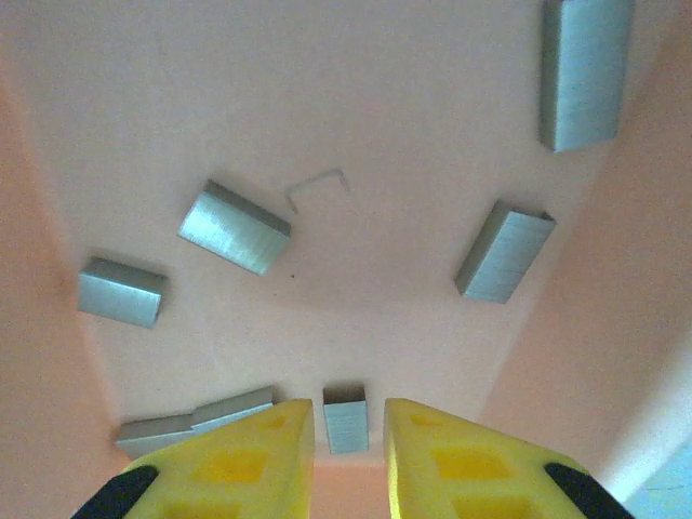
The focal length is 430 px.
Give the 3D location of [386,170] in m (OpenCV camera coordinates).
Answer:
(0.009, -0.019, 0.087)

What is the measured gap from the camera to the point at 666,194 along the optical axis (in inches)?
2.95

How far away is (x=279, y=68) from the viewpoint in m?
0.075

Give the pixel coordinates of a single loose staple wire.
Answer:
[332,173]

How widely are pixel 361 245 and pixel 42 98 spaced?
68 mm

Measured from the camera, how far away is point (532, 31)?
0.074m

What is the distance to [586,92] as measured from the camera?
0.076 metres

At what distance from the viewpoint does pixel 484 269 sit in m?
0.097

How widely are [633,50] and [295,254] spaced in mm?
75

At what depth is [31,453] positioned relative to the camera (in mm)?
96

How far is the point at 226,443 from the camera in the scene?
70mm

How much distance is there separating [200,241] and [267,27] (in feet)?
0.140

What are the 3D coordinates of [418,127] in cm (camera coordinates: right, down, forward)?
(1.5, -2.6, 8.3)

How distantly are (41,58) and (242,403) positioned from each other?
0.094 meters

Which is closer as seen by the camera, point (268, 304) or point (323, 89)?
point (323, 89)

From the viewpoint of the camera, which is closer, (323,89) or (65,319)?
(323,89)

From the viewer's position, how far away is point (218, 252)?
9.0cm
